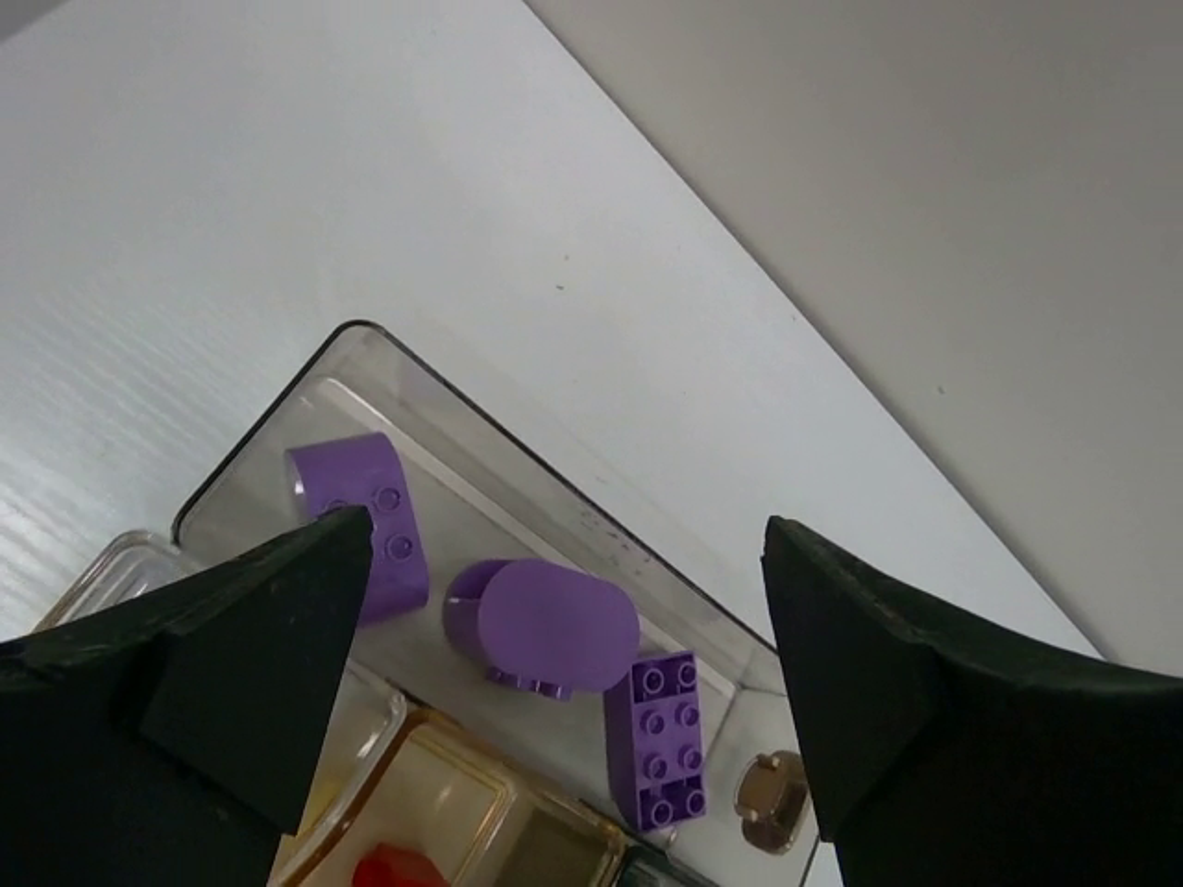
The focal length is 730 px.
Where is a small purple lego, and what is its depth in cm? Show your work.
Location: (651, 710)
Edges: (647, 659), (661, 826)
Apparent span = sqrt((661 - 647)^2 + (826 - 659)^2) = 168 px
Actual span: about 6.2 cm
Depth = focal length * actual span / apparent span = 730 * 6.2 / 168 = 26.9 cm
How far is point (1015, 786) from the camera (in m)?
0.061
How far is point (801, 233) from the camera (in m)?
0.323
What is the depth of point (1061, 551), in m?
0.402
